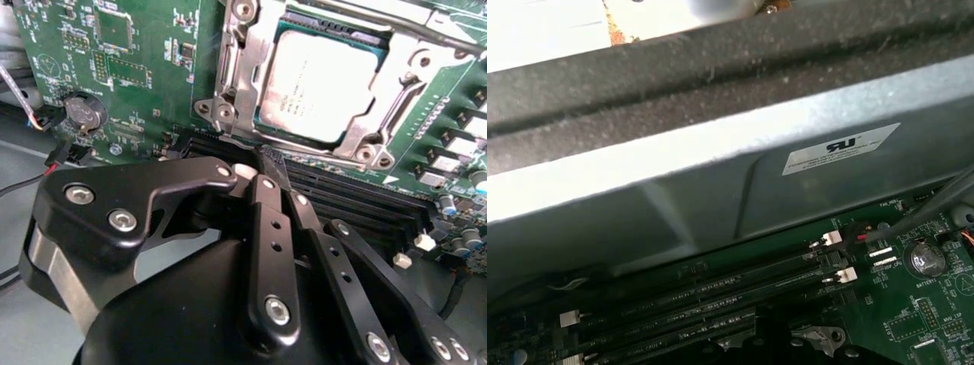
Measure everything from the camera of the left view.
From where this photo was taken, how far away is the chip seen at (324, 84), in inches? approx. 4.8 in
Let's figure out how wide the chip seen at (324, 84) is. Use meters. approx. 0.044 m
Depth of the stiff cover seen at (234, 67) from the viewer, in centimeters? approx. 12.8 cm
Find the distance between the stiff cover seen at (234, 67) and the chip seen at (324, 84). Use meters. approx. 0.038 m
